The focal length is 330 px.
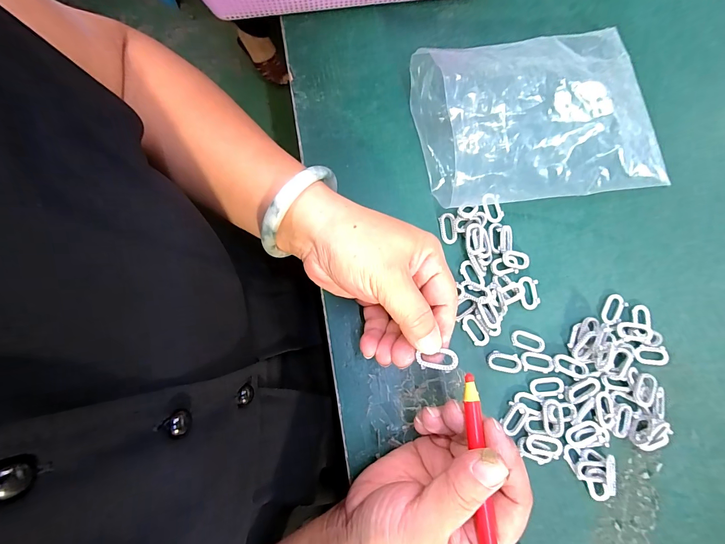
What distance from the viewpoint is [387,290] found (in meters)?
0.184

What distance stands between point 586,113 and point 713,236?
151mm

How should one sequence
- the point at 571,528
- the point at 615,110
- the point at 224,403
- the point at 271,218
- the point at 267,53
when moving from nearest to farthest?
1. the point at 224,403
2. the point at 271,218
3. the point at 571,528
4. the point at 615,110
5. the point at 267,53

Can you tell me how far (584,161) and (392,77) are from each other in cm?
17.0

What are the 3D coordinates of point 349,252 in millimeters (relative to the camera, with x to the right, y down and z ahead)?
(-7, -11, 183)

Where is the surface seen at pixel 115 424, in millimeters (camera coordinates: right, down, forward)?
(-85, 53, 116)

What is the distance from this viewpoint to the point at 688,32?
31.1cm

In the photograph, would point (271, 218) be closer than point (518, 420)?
Yes

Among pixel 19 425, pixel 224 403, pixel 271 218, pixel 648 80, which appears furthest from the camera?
pixel 648 80

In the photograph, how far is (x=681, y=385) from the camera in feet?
0.819

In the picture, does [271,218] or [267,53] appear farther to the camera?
[267,53]

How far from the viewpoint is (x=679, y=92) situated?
0.297 metres

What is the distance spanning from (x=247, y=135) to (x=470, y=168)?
0.507ft

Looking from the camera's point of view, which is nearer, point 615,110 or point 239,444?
point 239,444

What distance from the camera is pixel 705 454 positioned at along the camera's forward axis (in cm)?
24.2

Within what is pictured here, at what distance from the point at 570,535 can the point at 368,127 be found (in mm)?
338

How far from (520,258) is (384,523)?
0.201 meters

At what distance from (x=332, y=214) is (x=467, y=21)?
0.250m

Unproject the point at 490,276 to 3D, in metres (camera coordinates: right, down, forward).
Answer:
(0.099, 0.004, 0.259)

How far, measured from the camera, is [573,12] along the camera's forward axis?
30.9cm

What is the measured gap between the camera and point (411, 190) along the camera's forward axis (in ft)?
0.900

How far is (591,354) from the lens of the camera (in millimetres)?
247

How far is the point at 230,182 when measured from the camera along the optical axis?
213 millimetres
